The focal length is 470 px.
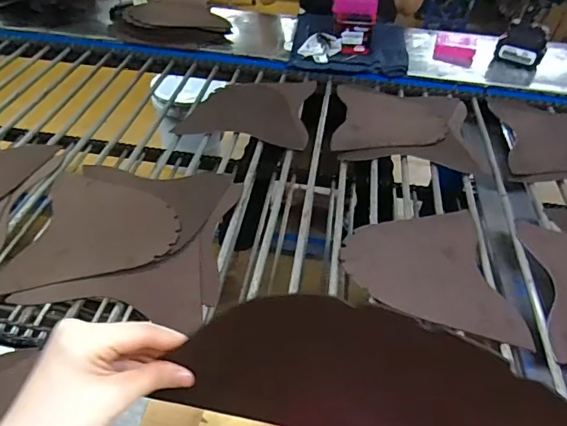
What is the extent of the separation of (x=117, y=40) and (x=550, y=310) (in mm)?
1115

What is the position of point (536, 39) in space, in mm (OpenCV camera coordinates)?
(602, -415, 1159)

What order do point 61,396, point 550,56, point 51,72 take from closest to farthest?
point 61,396 → point 51,72 → point 550,56

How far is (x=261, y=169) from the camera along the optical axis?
2.861 ft

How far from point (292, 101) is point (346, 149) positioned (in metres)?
0.211

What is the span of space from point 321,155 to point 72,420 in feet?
2.342

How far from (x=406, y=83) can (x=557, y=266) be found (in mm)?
571

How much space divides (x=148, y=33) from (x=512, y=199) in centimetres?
95.6

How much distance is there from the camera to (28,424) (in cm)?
26.1

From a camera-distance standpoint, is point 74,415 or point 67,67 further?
point 67,67

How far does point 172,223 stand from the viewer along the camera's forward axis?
73.7 cm

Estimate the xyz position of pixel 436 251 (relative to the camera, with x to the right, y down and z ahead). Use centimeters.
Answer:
(23.9, 5.9, 75.1)

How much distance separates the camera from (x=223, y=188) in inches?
32.20

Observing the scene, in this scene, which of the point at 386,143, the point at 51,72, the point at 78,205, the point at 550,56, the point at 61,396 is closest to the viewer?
the point at 61,396

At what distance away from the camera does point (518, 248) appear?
76.4 centimetres

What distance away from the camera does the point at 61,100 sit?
1.000 meters

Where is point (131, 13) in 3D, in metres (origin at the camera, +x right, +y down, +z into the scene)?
(-0.413, -0.543, 1.252)

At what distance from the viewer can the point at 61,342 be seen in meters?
0.276

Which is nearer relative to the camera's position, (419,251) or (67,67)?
(419,251)

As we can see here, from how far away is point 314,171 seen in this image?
2.902 ft

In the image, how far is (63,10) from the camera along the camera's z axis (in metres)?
1.206

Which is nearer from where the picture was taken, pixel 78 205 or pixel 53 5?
pixel 78 205

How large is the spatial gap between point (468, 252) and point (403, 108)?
1.373ft
